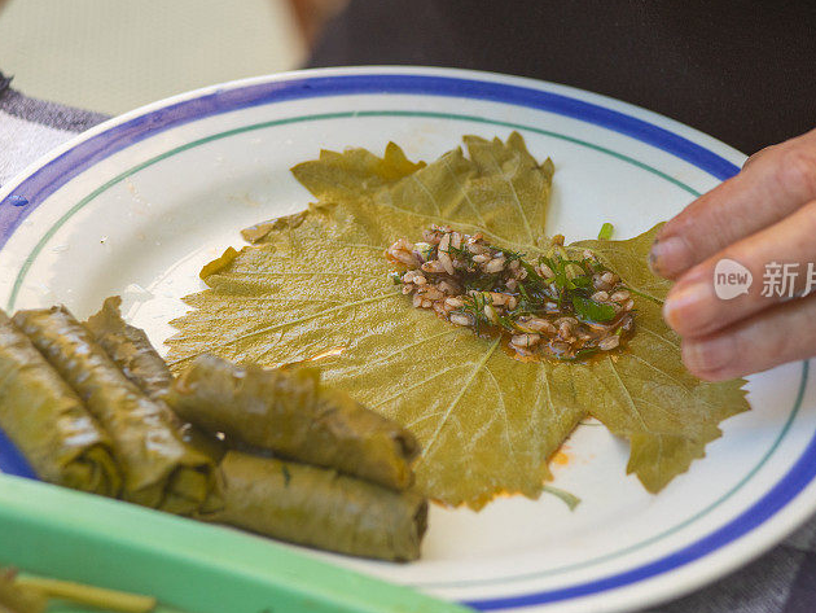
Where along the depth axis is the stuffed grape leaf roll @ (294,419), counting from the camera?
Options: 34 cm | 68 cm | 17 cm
34 cm
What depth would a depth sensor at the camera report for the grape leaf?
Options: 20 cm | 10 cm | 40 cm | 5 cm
40 cm
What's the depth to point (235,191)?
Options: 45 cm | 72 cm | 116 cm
45 cm
